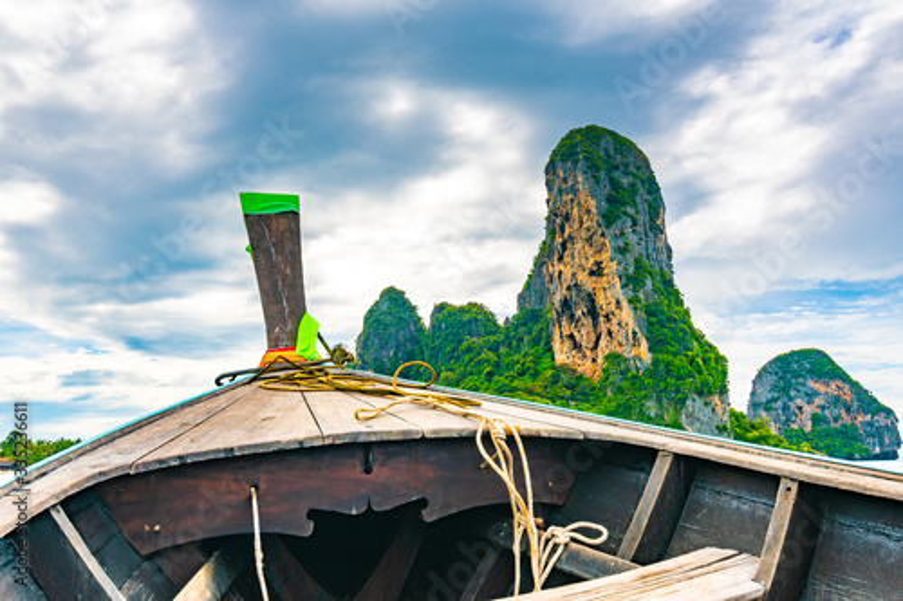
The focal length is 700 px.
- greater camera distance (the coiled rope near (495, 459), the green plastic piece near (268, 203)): The green plastic piece
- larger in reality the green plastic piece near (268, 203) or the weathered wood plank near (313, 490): The weathered wood plank
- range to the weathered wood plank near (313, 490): 5.6 feet
